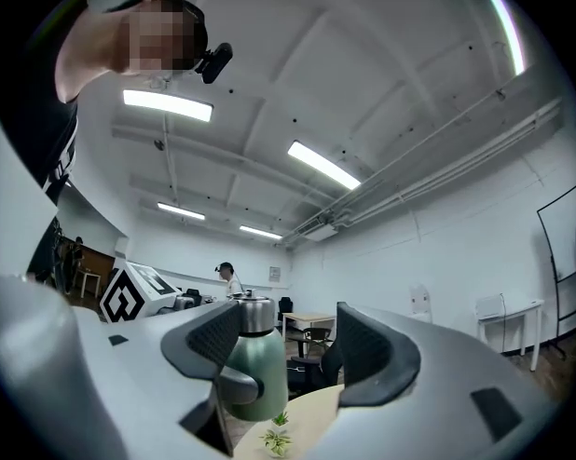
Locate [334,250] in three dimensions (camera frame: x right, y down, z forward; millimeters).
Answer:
(1266, 573, 3743)

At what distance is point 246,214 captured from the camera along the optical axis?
154.91 inches

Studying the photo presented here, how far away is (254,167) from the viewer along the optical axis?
8.857ft

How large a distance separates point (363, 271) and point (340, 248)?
0.930 meters

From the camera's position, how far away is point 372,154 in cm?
235.8

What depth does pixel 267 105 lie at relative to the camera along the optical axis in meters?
1.657

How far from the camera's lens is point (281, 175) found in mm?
2753

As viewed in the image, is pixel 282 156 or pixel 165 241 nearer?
pixel 282 156

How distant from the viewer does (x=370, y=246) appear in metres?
2.817

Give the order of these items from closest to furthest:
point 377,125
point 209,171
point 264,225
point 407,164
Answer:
point 377,125 → point 407,164 → point 209,171 → point 264,225

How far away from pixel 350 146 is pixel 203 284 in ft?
17.169

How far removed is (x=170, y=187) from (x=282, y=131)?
323.1 cm

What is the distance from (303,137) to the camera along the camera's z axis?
2.217 metres

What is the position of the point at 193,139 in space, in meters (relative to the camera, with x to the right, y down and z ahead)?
(-1.774, -1.727, 2.116)

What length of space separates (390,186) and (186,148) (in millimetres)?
4154

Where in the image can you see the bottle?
[271,369]

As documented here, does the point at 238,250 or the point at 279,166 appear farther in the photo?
the point at 238,250

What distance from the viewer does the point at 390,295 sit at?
2.101 m
